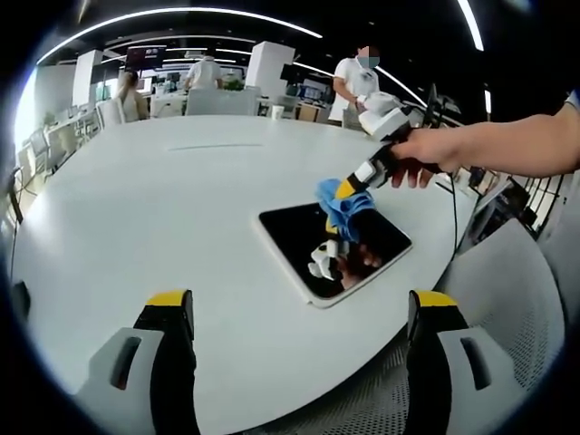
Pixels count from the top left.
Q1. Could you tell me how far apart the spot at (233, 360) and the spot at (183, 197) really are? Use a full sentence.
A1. The distance of the spot at (233, 360) from the spot at (183, 197) is about 10.7 inches.

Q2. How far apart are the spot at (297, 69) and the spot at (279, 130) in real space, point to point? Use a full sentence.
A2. From the spot at (297, 69) to the spot at (279, 130) it is 157.0 inches.

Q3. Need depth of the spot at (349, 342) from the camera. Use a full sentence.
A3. The camera is separated from the spot at (349, 342) by 6.3 inches.

